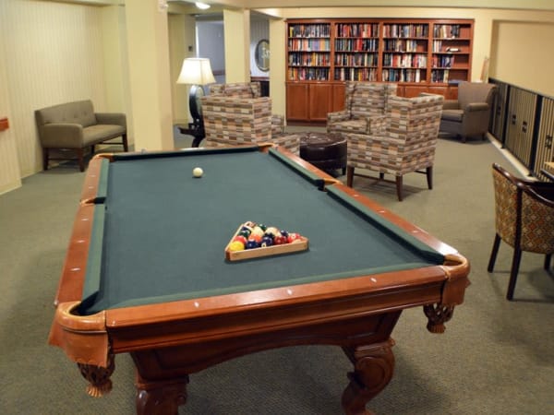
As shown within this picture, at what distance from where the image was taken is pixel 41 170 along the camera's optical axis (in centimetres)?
705

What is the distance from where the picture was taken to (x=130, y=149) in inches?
331

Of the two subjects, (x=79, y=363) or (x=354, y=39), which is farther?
(x=354, y=39)

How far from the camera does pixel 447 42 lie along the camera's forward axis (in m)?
10.8

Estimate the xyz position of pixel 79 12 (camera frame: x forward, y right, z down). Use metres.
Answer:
(7.66, -2.83, -2.80)

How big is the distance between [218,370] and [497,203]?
217 cm

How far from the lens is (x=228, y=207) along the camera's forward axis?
2.66m

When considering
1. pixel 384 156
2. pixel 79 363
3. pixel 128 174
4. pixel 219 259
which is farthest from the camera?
pixel 384 156

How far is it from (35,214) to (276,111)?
23.4ft

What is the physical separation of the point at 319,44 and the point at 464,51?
291 cm

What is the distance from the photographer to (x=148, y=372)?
1.73 meters

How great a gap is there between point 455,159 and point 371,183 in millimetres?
2176

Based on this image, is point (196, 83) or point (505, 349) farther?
point (196, 83)

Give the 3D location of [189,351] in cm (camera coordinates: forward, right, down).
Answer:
(173, -28, 47)

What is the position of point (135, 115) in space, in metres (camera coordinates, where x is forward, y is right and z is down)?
(6.10, -1.62, -1.05)

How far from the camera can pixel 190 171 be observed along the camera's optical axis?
3459 mm

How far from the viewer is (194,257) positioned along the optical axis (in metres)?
2.02

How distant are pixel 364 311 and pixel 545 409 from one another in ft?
4.14

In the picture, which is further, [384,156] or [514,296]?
[384,156]

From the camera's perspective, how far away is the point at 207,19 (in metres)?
12.6

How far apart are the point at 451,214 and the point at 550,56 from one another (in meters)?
8.10

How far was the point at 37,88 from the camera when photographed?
6.94 metres

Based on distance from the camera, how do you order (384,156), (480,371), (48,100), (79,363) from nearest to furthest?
(79,363)
(480,371)
(384,156)
(48,100)
